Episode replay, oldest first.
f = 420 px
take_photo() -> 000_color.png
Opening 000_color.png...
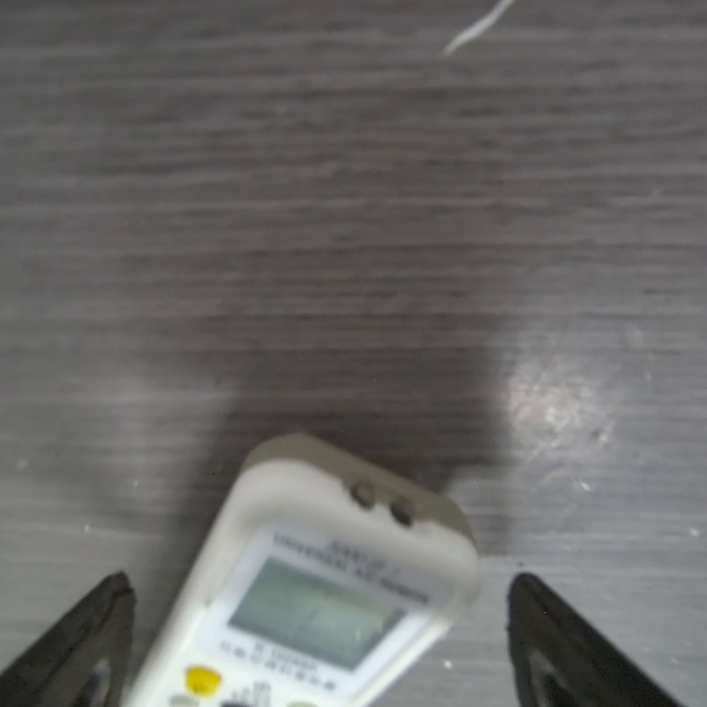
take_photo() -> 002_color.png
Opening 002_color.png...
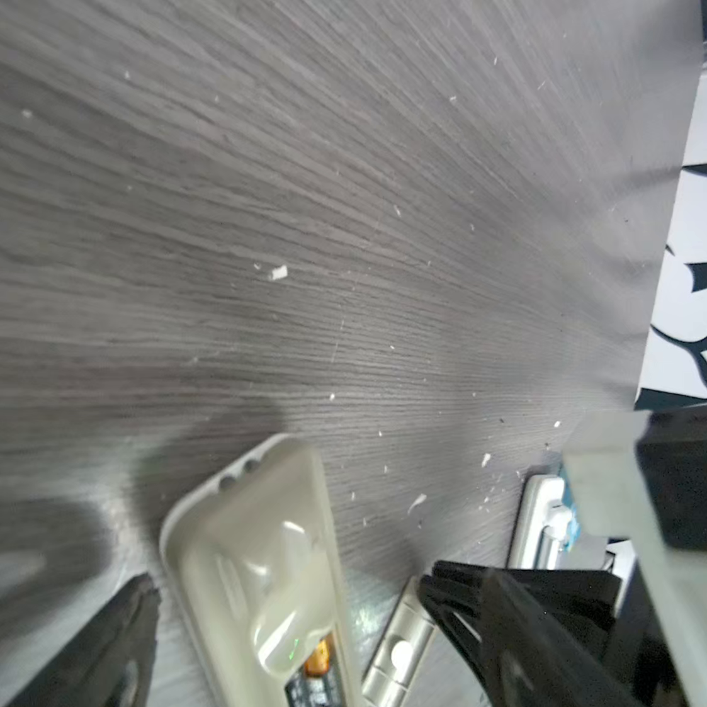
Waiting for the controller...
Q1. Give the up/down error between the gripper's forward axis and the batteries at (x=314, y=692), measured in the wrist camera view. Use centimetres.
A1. down 6.2

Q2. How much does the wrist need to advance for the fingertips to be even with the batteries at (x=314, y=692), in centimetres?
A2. 1.5

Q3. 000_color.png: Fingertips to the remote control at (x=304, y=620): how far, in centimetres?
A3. 1.1

